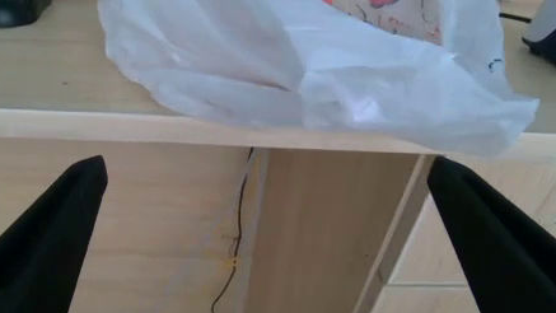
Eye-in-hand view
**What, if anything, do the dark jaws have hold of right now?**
Nothing, they are open and empty.

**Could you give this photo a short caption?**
White plastic bag on a wooden desk

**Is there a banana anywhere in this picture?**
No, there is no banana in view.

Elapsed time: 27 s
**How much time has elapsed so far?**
So far, 27 seconds have elapsed.

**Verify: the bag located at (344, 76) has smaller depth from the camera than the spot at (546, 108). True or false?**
true

